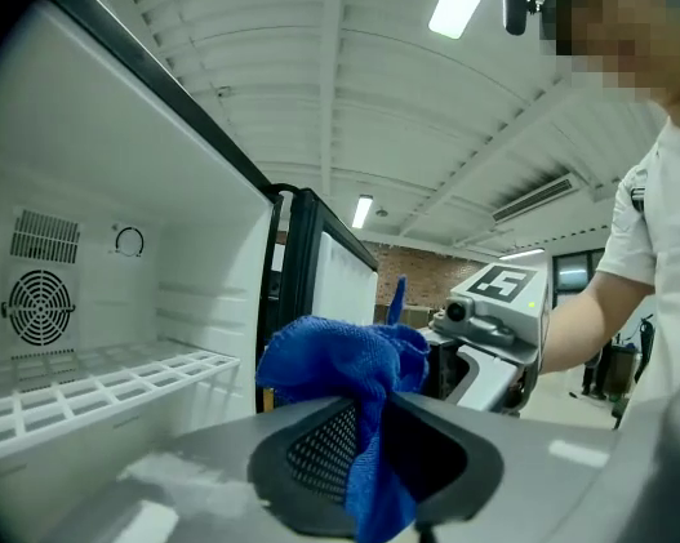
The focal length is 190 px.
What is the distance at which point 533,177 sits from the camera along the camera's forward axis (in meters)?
1.690

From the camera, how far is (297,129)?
1.996m

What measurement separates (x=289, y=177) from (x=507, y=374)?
11.158 ft

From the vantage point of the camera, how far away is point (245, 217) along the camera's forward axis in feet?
0.765

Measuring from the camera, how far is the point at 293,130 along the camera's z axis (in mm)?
2022

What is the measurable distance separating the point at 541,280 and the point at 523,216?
11.133ft

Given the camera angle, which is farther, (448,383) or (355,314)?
(355,314)

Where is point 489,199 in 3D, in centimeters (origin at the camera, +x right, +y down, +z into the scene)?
(224.3, -118.2, 242.9)

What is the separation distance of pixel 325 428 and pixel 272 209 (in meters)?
0.241

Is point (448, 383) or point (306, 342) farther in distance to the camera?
point (448, 383)

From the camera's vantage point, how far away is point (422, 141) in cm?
185.3

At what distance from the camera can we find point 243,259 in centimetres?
22.8

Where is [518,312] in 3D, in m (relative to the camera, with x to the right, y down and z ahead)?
(0.130, 0.027, 0.106)

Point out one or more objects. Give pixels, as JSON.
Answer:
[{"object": "fan vent", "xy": [40, 306]}]

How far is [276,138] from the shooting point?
2.156 m

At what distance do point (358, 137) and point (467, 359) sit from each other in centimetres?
247.3

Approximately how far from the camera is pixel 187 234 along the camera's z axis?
25.5 centimetres

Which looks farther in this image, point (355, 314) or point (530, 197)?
point (530, 197)
